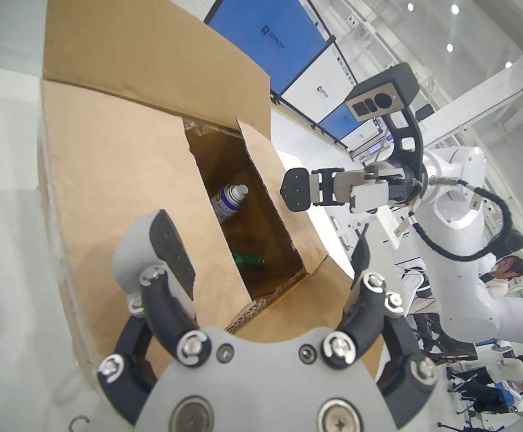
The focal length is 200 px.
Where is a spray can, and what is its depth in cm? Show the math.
Pixel: (230, 199)
Endpoints: (221, 188), (237, 210)
Size in the image = √((237 - 221)² + (210 - 188)²) = 27 px
Physical size ≈ 4.4 cm
Distance = focal length × physical size / size in the image = 200 × 4.4 / 27 = 32.6 cm
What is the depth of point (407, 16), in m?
4.302
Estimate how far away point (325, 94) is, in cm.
319.9
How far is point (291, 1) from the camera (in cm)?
184.7
